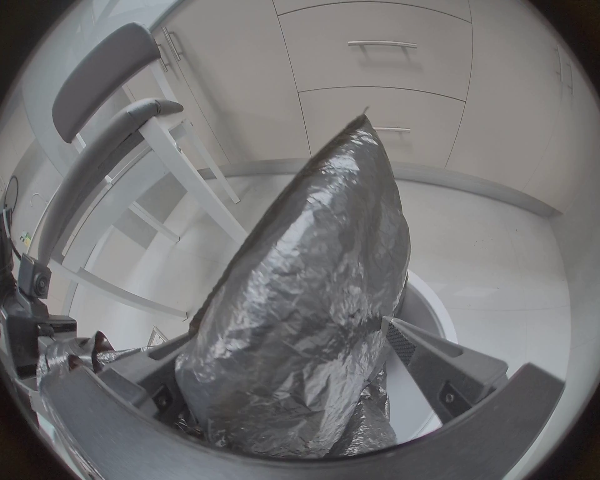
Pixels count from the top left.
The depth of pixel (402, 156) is 412 mm.
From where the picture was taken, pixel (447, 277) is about 325 mm away.
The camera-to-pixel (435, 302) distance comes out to 119 mm.
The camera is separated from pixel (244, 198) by 666 mm.
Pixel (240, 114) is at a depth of 439 mm.
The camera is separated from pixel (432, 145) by 342 mm.
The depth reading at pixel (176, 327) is 406 mm.
